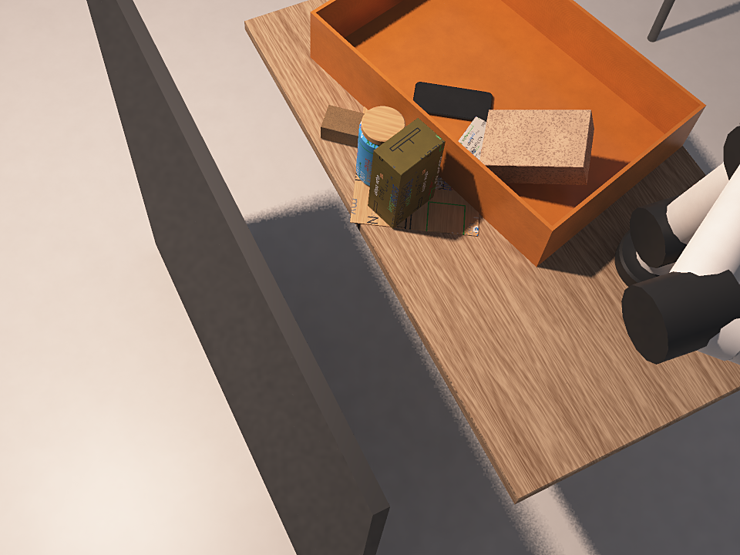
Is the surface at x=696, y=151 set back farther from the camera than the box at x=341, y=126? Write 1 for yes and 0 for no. 1
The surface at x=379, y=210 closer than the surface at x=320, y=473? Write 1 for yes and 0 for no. 0
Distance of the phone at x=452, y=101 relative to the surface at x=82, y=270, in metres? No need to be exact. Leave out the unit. 1.1
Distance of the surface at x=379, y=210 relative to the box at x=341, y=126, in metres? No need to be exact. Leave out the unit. 0.2
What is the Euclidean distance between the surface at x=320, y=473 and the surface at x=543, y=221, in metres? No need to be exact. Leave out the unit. 0.6
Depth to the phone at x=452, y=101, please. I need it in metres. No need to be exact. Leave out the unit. 1.8
